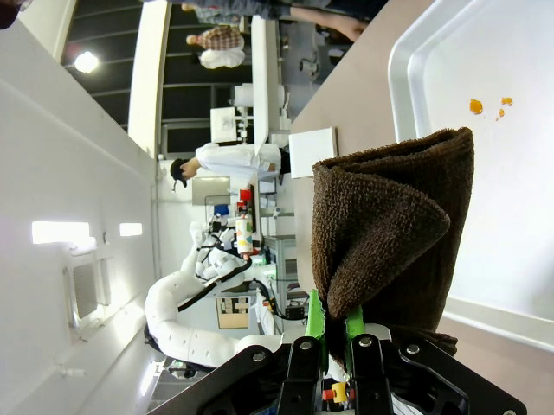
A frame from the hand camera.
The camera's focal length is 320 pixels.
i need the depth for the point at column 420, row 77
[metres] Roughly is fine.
0.36 m
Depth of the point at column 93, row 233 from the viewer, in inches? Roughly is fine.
115 in
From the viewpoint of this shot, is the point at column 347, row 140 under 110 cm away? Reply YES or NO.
YES
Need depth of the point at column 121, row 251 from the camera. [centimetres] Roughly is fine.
375 cm
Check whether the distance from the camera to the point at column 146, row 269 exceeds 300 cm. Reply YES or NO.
YES
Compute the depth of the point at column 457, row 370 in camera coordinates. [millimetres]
77 mm
